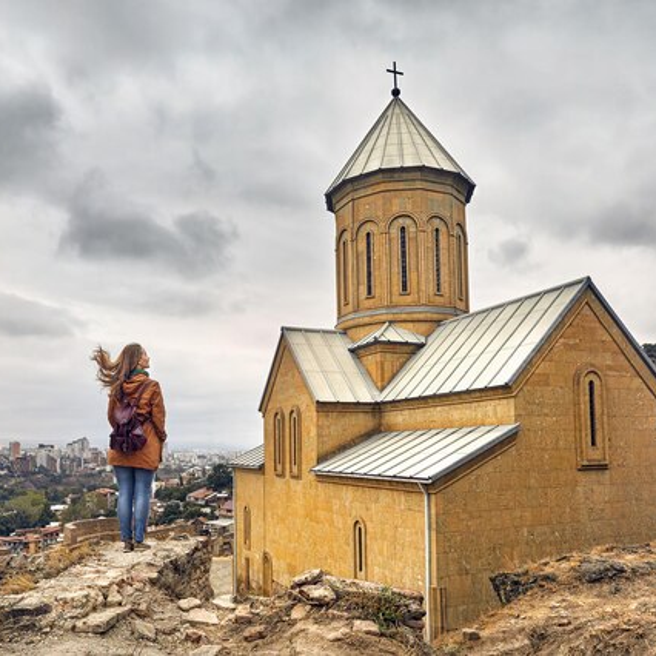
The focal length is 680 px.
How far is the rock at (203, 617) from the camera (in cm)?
647.7
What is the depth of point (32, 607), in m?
5.885
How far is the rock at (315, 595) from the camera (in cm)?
631.6
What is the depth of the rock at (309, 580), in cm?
660.5
